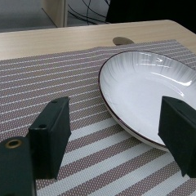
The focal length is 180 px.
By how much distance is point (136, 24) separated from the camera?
44.7 centimetres

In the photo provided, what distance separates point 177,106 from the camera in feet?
0.285

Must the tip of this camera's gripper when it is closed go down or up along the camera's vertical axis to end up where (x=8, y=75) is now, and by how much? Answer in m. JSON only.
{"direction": "up", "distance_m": 0.038}

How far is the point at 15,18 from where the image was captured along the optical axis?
5.619 feet

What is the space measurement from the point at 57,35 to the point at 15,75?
5.28 inches

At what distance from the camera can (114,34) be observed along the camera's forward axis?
1.284 ft

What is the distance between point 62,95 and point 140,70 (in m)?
0.134

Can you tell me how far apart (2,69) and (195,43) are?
1.427 ft

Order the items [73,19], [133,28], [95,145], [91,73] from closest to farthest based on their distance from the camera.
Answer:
1. [95,145]
2. [91,73]
3. [133,28]
4. [73,19]

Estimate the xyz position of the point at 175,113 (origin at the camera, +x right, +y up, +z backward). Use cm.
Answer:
(3.7, -0.8, -8.5)

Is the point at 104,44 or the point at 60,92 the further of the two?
the point at 104,44

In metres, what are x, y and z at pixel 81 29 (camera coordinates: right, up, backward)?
(-0.036, 0.148, -0.378)

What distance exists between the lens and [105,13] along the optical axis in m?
1.988

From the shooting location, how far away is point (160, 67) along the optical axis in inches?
11.61

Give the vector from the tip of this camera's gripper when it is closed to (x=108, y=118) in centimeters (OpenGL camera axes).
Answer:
(0.1, -1.9, -11.5)

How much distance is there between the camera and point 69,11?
1.909m

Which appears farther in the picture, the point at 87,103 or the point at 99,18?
the point at 99,18

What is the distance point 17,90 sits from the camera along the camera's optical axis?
0.758 ft

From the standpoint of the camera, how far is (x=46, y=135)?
0.226 feet

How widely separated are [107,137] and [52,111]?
0.133 m

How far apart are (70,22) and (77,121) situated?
175.9cm

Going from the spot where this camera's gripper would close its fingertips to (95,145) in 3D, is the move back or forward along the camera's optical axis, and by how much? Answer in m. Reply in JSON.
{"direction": "forward", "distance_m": 0.084}

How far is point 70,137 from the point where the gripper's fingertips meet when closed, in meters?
0.103

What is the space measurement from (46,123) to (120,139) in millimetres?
149

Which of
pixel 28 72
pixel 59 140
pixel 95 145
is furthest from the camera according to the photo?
pixel 28 72

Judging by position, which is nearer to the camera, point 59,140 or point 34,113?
point 59,140

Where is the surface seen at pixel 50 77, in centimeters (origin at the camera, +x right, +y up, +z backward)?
(-6.9, 2.9, -25.8)
